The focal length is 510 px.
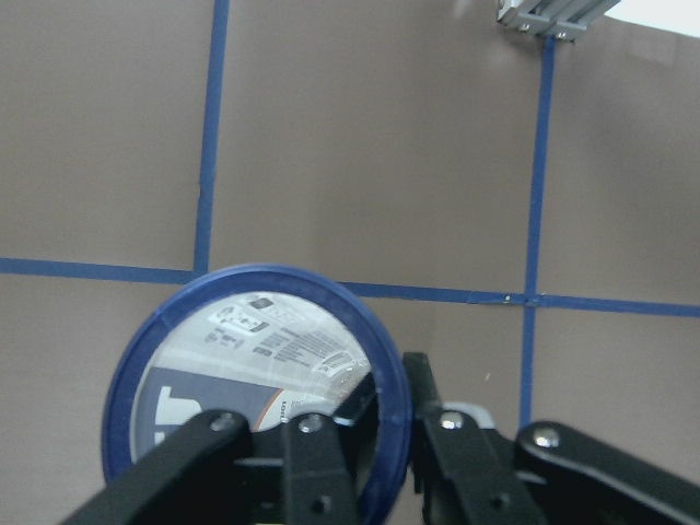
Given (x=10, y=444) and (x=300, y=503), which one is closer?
(x=300, y=503)

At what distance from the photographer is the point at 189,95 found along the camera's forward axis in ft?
1.147

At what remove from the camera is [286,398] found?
0.177 metres

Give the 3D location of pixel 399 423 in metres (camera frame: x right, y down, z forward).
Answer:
(0.010, 0.041, 0.129)

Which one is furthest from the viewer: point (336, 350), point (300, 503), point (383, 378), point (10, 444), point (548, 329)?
point (548, 329)

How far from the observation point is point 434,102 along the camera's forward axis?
15.07 inches

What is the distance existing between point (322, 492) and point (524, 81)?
1.262 ft

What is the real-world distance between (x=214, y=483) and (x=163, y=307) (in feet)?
0.233

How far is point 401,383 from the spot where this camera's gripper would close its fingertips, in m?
0.027

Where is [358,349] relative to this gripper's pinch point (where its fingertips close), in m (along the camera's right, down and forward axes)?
(-0.012, -0.010, 0.006)

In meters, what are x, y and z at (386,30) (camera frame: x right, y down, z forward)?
(0.021, -0.170, 0.378)

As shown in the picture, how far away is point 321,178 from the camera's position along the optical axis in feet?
1.196

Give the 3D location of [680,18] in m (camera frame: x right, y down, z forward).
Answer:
(0.271, -0.204, 0.427)

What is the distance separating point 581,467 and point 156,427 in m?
0.119

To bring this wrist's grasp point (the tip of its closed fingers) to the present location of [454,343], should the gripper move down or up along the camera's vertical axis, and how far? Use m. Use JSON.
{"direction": "down", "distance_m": 0.023}

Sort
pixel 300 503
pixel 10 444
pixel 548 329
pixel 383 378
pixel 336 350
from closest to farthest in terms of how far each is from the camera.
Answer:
pixel 300 503 → pixel 383 378 → pixel 336 350 → pixel 10 444 → pixel 548 329

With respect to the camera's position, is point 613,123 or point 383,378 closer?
point 383,378

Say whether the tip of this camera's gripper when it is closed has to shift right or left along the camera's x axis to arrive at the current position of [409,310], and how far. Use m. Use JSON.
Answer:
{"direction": "right", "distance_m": 0.026}

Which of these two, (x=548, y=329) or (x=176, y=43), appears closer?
(x=176, y=43)

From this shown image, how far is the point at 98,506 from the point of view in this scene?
0.291ft

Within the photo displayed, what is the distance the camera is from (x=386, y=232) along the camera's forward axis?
0.372 metres

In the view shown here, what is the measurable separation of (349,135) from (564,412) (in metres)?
0.267

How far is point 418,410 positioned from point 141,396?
0.084 m

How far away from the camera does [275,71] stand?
361 millimetres

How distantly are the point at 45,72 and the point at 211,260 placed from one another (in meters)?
0.162

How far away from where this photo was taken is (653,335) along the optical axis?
1.348 feet

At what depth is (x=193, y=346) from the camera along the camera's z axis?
0.159m
